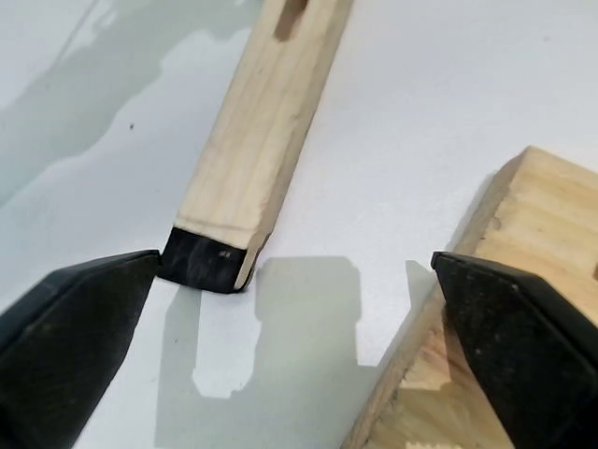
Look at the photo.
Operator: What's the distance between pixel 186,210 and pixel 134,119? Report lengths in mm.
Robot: approx. 76 millimetres
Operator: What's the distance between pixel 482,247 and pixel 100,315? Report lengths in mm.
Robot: approx. 113 millimetres
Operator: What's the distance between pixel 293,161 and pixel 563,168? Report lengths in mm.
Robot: approx. 93 millimetres
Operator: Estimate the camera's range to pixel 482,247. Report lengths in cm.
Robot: approx. 9 centimetres
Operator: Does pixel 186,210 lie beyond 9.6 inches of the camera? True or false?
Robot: false
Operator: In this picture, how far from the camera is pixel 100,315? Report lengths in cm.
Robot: approx. 7 centimetres
